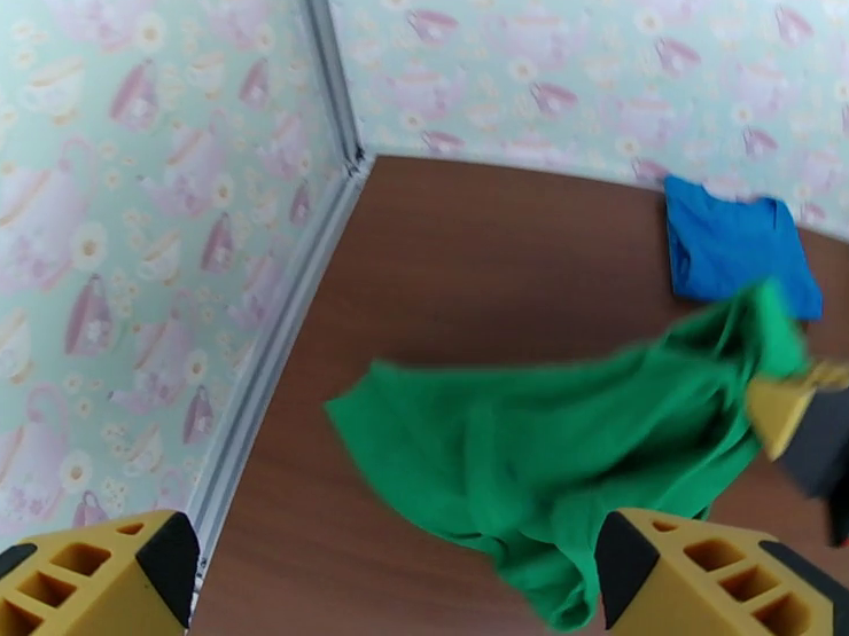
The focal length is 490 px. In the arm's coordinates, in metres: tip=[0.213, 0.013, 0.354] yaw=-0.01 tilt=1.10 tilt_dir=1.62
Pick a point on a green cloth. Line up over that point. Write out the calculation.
Green cloth: at (678, 444)
Where the gripper would land: (452, 582)
Gap right in the picture ≈ 0.122 m
Gap up in the picture ≈ 0.047 m
Picture right, in the arm's axes = (cos(yaw), sin(yaw)) = (cos(-0.01), sin(-0.01)) = (1.000, -0.010)
Picture up, in the arm's axes = (-sin(yaw), cos(yaw)) = (0.010, 1.000)
Move = gap right × picture right + gap up × picture up = 0.122 × (1.000, -0.010) + 0.047 × (0.010, 1.000) = (0.122, 0.046) m
Target = tip + move = (0.213, 0.013) + (0.122, 0.046) = (0.335, 0.059) m
Distance to move = √(0.122² + 0.046²) = 0.130 m
Already lined up (within 0.02 m)? 0.130 ≥ 0.02, so no
